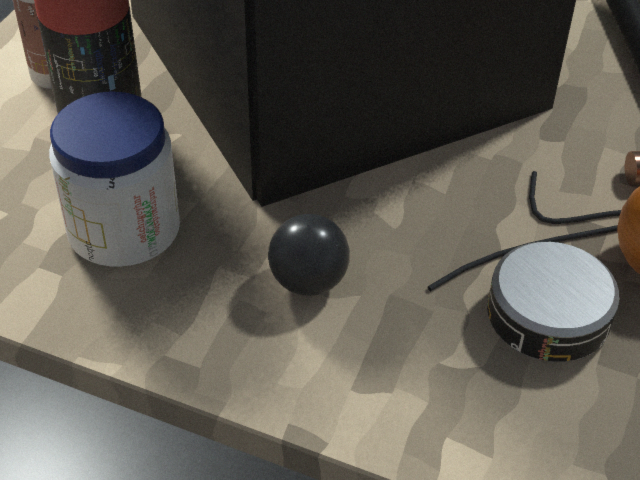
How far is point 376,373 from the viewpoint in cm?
72.4

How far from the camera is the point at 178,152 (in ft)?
2.855

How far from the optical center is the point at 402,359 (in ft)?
2.401

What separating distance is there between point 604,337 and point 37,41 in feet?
1.647

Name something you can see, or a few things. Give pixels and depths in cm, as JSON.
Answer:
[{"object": "can", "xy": [552, 301], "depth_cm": 72.3}]

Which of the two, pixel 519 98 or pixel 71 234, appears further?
pixel 519 98

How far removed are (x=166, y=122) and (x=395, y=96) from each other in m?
0.199

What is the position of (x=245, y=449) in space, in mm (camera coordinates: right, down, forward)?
(-48, 136, 710)

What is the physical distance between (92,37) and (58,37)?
0.025 meters

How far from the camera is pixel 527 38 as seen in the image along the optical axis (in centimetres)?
84.0

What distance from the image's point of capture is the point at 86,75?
80.5 centimetres

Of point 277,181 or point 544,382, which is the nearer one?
point 544,382

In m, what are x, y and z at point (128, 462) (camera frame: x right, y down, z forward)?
(-0.244, 0.283, 1.390)

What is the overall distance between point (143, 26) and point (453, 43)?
12.08 inches

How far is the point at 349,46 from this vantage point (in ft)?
2.492

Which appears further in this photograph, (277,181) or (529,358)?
(277,181)

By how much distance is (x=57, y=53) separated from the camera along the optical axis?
0.797 metres

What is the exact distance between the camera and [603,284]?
2.407 feet
